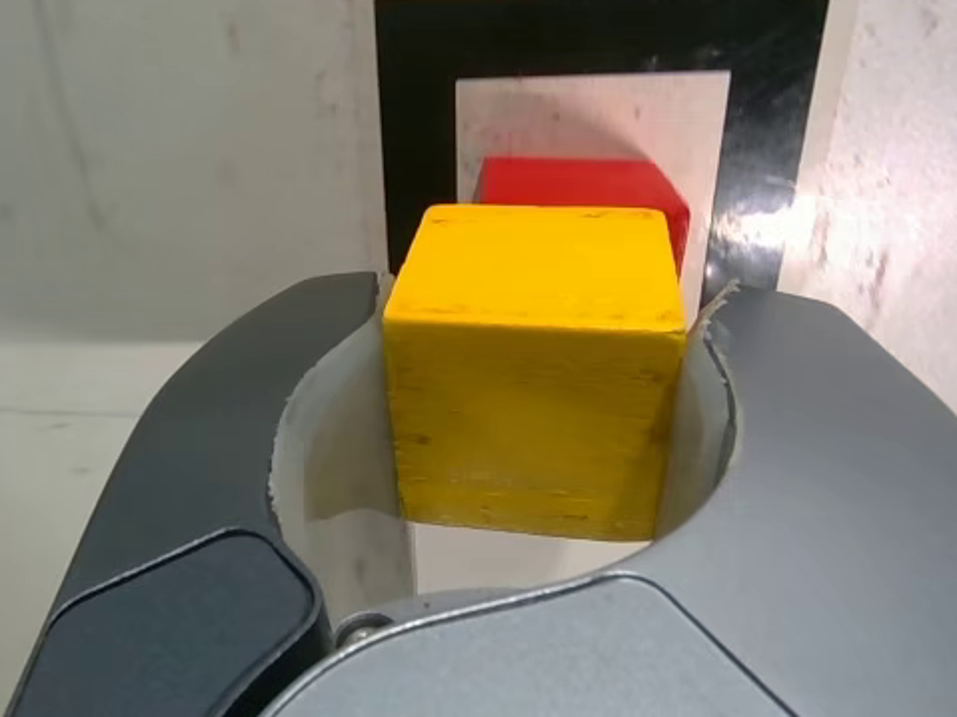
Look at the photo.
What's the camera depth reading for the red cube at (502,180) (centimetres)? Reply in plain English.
Its depth is about 17.2 cm.
